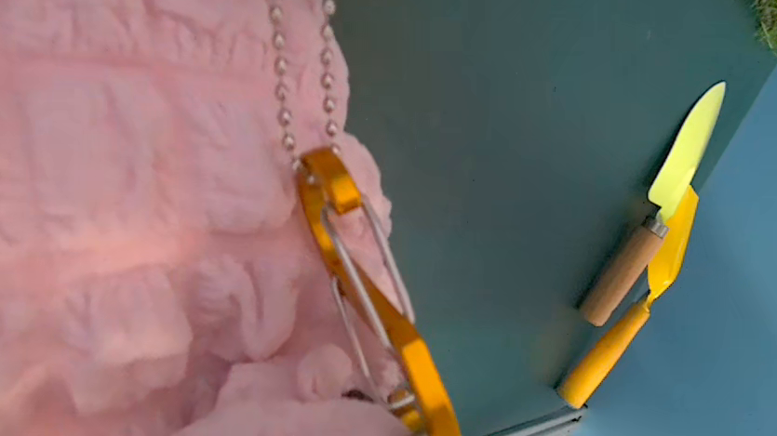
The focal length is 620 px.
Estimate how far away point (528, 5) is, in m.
0.27
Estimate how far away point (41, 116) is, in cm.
9.4
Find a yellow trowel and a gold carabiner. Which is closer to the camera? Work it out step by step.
Yellow trowel: at (587, 375), depth ≈ 58.0 cm
Gold carabiner: at (420, 402), depth ≈ 10.3 cm
Compare the depths: 10.3 < 58.0
Answer: gold carabiner
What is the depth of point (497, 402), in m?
0.52
